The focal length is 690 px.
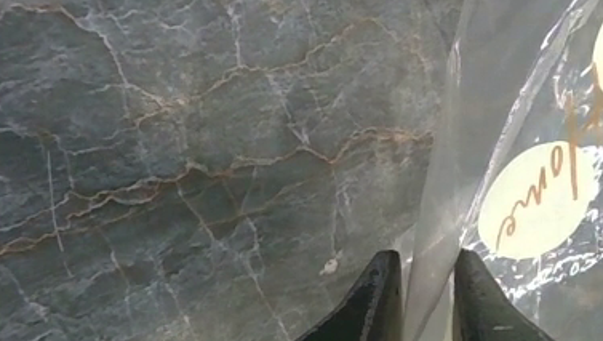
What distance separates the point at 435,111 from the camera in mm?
173

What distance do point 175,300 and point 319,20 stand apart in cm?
6.7

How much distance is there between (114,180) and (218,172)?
0.020 metres

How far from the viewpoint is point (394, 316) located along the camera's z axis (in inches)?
4.80

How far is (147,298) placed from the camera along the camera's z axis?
0.484 feet

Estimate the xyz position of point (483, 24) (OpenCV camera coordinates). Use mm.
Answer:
(47, -38, 175)

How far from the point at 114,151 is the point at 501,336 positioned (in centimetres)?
8.1

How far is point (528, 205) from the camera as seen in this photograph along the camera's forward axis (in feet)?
0.563

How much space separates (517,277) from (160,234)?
0.082 meters

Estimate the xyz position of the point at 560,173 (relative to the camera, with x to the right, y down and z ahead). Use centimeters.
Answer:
(6.8, 0.1, 17.3)

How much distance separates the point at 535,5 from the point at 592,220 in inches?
2.34

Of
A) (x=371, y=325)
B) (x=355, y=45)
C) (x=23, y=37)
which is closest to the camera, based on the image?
(x=371, y=325)

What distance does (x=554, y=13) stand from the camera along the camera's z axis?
0.175 meters

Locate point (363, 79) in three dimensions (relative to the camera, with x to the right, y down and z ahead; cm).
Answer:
(1.5, -2.1, 16.1)

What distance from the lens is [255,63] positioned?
0.148 meters

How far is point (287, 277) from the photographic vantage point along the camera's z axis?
0.532 feet

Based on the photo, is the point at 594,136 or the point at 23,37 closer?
the point at 23,37

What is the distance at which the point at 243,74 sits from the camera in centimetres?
14.7

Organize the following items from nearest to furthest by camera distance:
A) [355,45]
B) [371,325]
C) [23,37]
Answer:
[371,325] → [23,37] → [355,45]

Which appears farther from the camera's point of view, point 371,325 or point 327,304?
point 327,304

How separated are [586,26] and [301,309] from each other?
103 millimetres

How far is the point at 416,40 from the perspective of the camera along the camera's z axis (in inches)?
6.54
